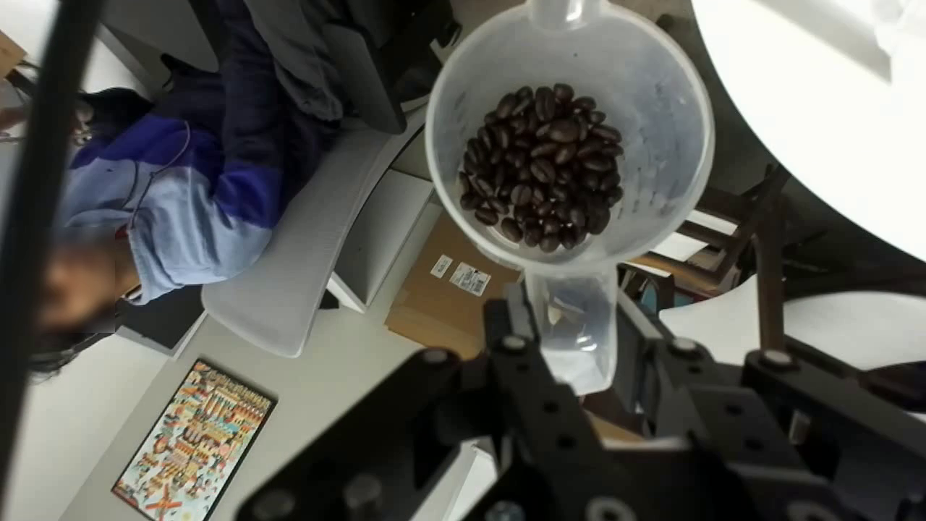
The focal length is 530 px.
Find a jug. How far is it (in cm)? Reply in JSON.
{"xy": [583, 44], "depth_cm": 16.5}
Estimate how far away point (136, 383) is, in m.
2.986
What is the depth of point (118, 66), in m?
0.991
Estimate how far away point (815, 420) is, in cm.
10.9
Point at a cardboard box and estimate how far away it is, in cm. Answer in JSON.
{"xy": [454, 279], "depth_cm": 258.2}
